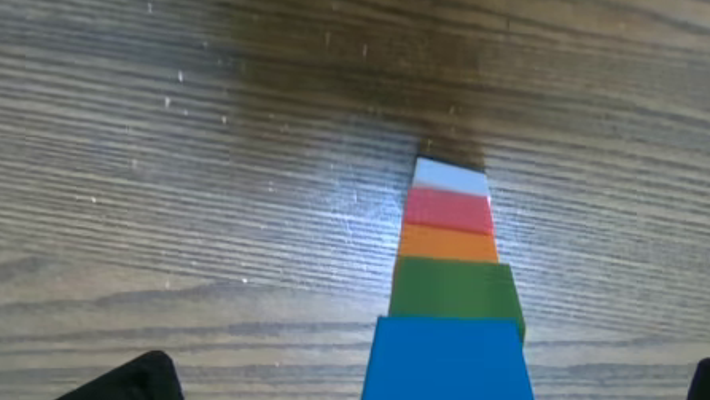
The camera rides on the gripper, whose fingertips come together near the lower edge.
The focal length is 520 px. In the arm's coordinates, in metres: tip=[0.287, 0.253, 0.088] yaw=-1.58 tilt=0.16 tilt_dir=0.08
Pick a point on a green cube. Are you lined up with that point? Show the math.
Green cube: at (457, 287)
Spot straight below the gripper: (432, 383)
Gap right in the picture ≈ 0.004 m
Gap up in the picture ≈ 0.012 m
Picture right, in the arm's axes = (cos(yaw), sin(yaw)) = (cos(-1.58), sin(-1.58)) = (-0.009, -1.000)
Picture up, in the arm's axes = (-sin(yaw), cos(yaw)) = (1.000, -0.009)
Move = gap right · picture right + gap up · picture up = 0.004 · (-0.009, -1.000) + 0.012 · (1.000, -0.009) = (0.012, -0.004) m
Goal = tip + move = (0.287, 0.253) + (0.012, -0.004) = (0.299, 0.249) m
Length of the move = √(0.012² + (-0.004)²) = 0.013 m
Lined up (within 0.02 m)? 0.013 < 0.02, so yes
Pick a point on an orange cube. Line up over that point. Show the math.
Orange cube: at (448, 244)
Spot straight below the gripper: (432, 383)
Gap right in the picture ≈ 0.002 m
Gap up in the picture ≈ 0.013 m
Picture right, in the arm's axes = (cos(yaw), sin(yaw)) = (cos(-1.58), sin(-1.58)) = (-0.009, -1.000)
Picture up, in the arm's axes = (-sin(yaw), cos(yaw)) = (1.000, -0.009)
Move = gap right · picture right + gap up · picture up = 0.002 · (-0.009, -1.000) + 0.013 · (1.000, -0.009) = (0.013, -0.002) m
Goal = tip + move = (0.287, 0.253) + (0.013, -0.002) = (0.300, 0.251) m
Length of the move = √(0.013² + (-0.002)²) = 0.013 m
Lined up before moving (within 0.02 m)? 0.013 < 0.02, so yes
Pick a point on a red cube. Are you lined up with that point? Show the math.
Red cube: at (448, 211)
Spot straight below the gripper: (432, 383)
Gap right in the picture ≈ 0.002 m
Gap up in the picture ≈ 0.015 m
Picture right, in the arm's axes = (cos(yaw), sin(yaw)) = (cos(-1.58), sin(-1.58)) = (-0.009, -1.000)
Picture up, in the arm's axes = (-sin(yaw), cos(yaw)) = (1.000, -0.009)
Move = gap right · picture right + gap up · picture up = 0.002 · (-0.009, -1.000) + 0.015 · (1.000, -0.009) = (0.015, -0.002) m
Goal = tip + move = (0.287, 0.253) + (0.015, -0.002) = (0.302, 0.251) m
Length of the move = √(0.015² + (-0.002)²) = 0.015 m
Lined up (within 0.02 m)? 0.015 < 0.02, so yes
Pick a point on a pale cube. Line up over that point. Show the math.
Pale cube: at (448, 176)
Spot straight below the gripper: (432, 383)
Gap right in the picture ≈ 0.002 m
Gap up in the picture ≈ 0.018 m
Picture right, in the arm's axes = (cos(yaw), sin(yaw)) = (cos(-1.58), sin(-1.58)) = (-0.009, -1.000)
Picture up, in the arm's axes = (-sin(yaw), cos(yaw)) = (1.000, -0.009)
Move = gap right · picture right + gap up · picture up = 0.002 · (-0.009, -1.000) + 0.018 · (1.000, -0.009) = (0.018, -0.002) m
Goal = tip + move = (0.287, 0.253) + (0.018, -0.002) = (0.305, 0.251) m
Length of the move = √(0.018² + (-0.002)²) = 0.018 m
Lined up before moving (within 0.02 m)? 0.018 < 0.02, so yes
